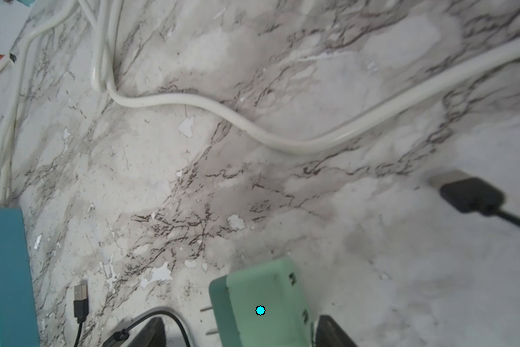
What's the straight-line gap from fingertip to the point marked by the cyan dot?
18 millimeters
